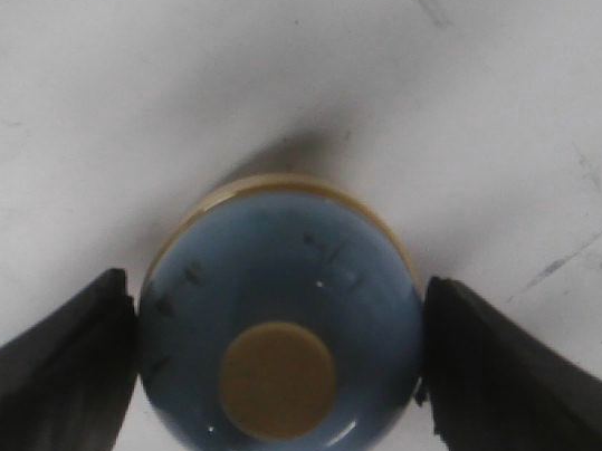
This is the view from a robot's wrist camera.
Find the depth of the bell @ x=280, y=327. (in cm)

9.1 cm.

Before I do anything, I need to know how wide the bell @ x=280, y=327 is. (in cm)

5.5 cm, roughly.

